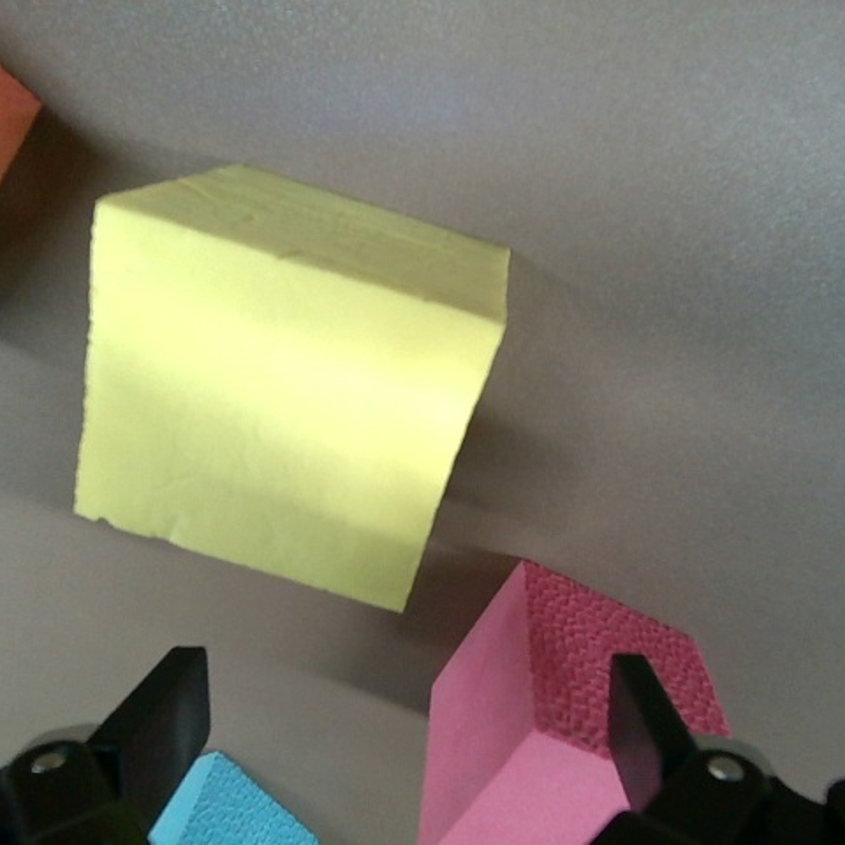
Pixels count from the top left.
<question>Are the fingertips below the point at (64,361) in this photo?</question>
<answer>yes</answer>
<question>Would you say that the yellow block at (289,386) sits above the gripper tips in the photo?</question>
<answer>yes</answer>
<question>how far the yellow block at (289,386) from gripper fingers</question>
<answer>9.0 centimetres</answer>
